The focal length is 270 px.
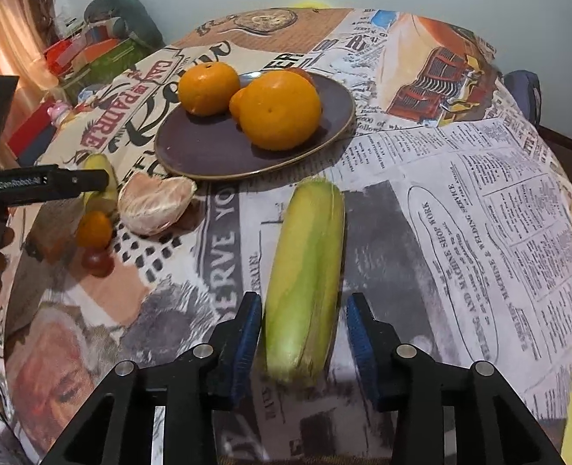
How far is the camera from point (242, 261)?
163mm

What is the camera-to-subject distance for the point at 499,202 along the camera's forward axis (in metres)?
0.158

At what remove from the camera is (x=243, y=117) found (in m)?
0.189

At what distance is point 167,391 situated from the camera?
6.0 centimetres

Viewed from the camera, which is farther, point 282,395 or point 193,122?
point 193,122

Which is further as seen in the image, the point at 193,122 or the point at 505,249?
the point at 193,122

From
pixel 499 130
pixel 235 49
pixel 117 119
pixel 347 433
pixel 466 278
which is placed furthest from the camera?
pixel 235 49

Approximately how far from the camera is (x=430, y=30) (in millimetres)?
327

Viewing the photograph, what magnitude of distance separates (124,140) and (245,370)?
32.7 cm

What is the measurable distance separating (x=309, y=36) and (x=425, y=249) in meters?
0.441

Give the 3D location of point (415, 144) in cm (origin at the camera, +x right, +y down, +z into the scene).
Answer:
(10.8, -7.5, 19.9)

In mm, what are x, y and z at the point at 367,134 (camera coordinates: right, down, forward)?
(71, -86, 217)

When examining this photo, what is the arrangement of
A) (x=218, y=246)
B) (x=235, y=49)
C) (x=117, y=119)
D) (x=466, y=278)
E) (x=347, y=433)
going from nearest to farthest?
(x=347, y=433)
(x=466, y=278)
(x=218, y=246)
(x=117, y=119)
(x=235, y=49)

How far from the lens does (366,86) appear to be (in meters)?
0.261

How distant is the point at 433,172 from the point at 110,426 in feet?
0.758

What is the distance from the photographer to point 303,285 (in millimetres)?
117

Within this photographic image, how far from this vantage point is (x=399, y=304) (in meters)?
0.135

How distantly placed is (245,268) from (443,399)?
0.419ft

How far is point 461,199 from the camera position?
167 millimetres

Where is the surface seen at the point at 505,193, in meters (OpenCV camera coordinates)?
(0.175, -0.032, 0.160)

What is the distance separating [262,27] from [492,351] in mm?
599

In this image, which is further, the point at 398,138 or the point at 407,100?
the point at 407,100
